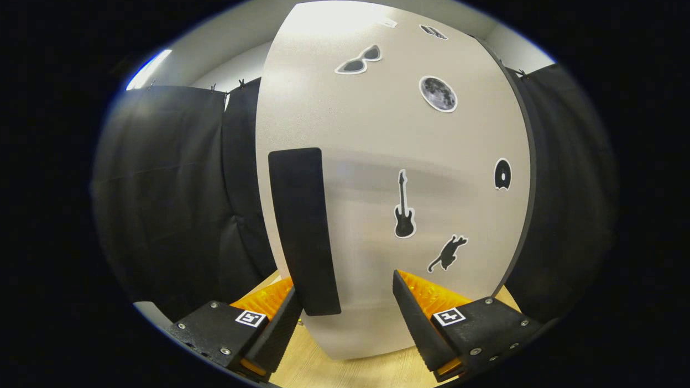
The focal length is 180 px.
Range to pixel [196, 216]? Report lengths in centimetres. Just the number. 75.3
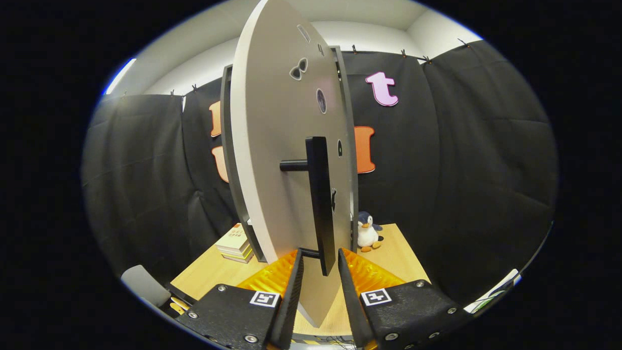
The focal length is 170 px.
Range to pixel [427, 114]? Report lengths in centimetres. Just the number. 70.0
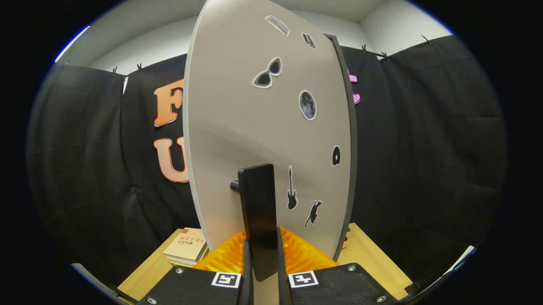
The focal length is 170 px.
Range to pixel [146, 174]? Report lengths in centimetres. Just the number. 81.4
